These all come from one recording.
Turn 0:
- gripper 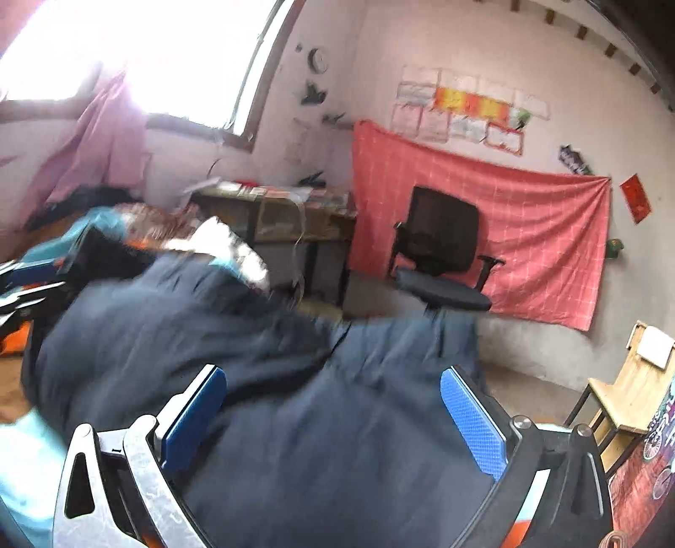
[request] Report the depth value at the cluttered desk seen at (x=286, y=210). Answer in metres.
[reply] 0.92 meters
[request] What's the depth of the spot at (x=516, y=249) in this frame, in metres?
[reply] 1.27 meters
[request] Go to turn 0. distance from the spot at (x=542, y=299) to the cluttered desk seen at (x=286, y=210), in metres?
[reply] 1.54 meters
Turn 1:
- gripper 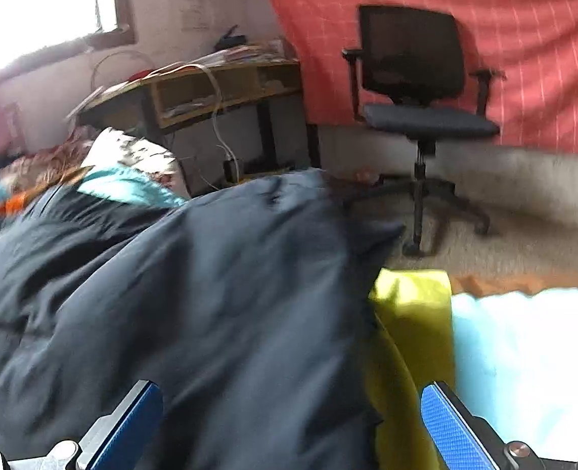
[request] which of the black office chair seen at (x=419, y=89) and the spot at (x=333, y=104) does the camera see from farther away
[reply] the spot at (x=333, y=104)
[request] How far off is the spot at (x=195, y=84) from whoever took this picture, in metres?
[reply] 0.84 meters
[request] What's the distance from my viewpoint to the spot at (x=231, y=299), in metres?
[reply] 0.15 meters
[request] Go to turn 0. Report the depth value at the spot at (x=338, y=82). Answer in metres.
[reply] 1.43 meters
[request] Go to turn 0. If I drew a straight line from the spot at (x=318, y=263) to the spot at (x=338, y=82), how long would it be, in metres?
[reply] 1.39 meters
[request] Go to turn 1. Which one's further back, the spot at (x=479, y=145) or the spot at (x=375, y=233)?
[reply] the spot at (x=479, y=145)
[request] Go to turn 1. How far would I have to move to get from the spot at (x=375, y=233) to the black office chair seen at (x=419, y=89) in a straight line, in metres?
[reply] 1.23 meters
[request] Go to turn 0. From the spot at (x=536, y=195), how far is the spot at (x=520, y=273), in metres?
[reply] 0.50 meters
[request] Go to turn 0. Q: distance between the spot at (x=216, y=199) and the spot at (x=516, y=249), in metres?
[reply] 1.57 meters
